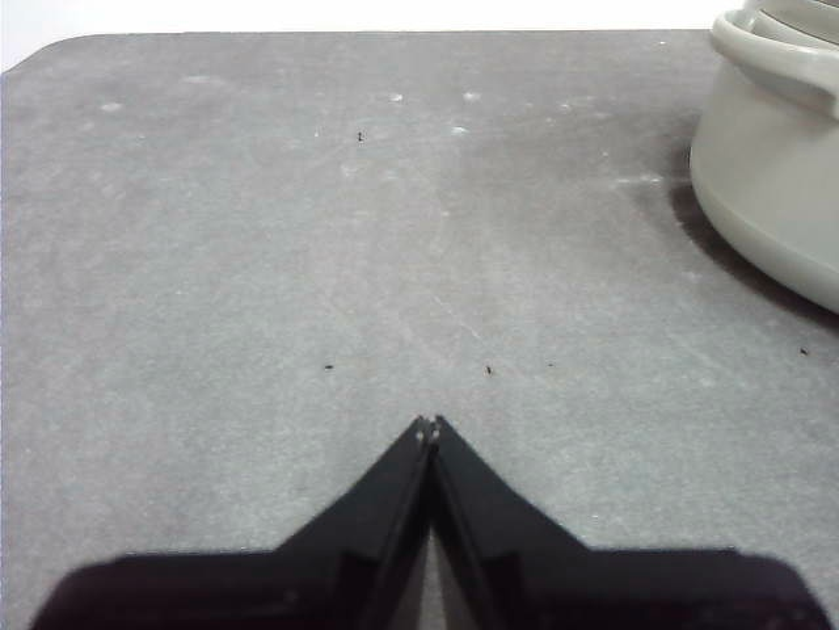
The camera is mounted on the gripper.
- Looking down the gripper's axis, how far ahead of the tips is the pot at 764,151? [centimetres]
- 17.0 cm
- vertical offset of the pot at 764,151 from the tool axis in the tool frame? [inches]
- up: 1.8 in
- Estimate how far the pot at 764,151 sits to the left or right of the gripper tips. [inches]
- right: 6.1 in
